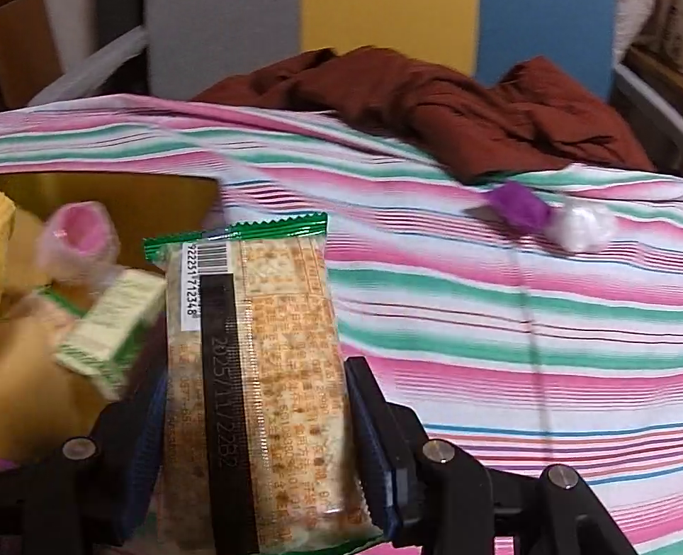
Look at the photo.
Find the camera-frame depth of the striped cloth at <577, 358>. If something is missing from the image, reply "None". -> Approximately 249 mm
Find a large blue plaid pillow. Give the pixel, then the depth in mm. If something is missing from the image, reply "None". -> None
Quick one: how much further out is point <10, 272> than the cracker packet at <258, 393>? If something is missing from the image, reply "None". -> Approximately 129 mm
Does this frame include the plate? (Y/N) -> N
